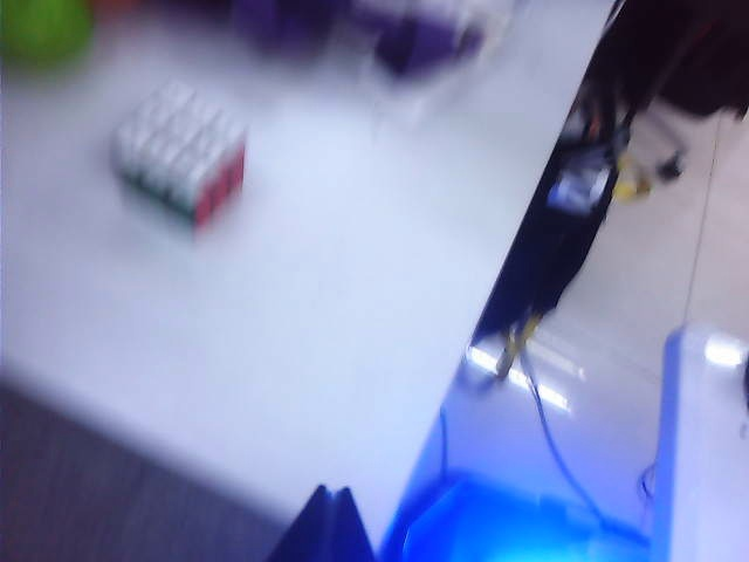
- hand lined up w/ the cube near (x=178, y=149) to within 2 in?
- no
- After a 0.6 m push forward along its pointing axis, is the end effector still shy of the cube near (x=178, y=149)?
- no
